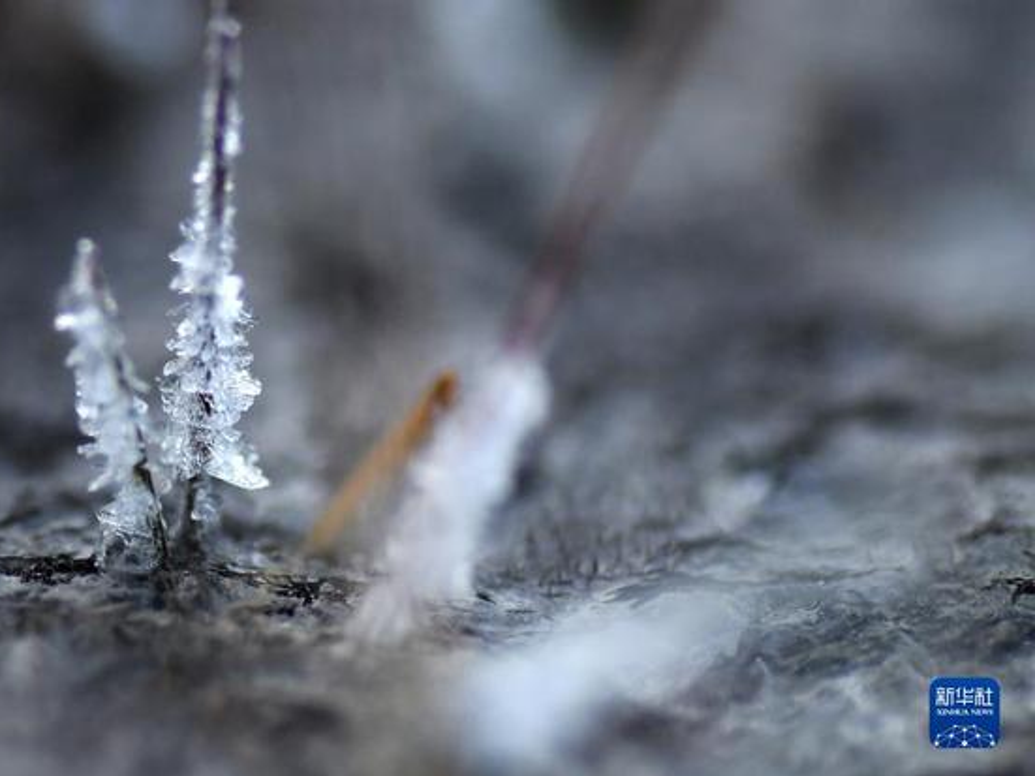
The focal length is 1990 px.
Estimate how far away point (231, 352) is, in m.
0.126
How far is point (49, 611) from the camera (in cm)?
12.7
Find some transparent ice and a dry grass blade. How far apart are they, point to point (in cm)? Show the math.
Transparent ice: at (211, 303), depth: about 12.3 cm
Dry grass blade: at (384, 463), depth: about 13.7 cm
Gap across the image: about 1.5 cm
Depth gap = 13.7 - 12.3 = 1.4 cm
Distance = sqrt(gap across the image^2 + depth gap^2) = sqrt(1.5^2 + 1.4^2) = 2.1 cm
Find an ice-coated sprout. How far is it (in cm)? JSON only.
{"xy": [111, 412], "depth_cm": 12.2}
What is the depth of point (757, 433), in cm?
15.6
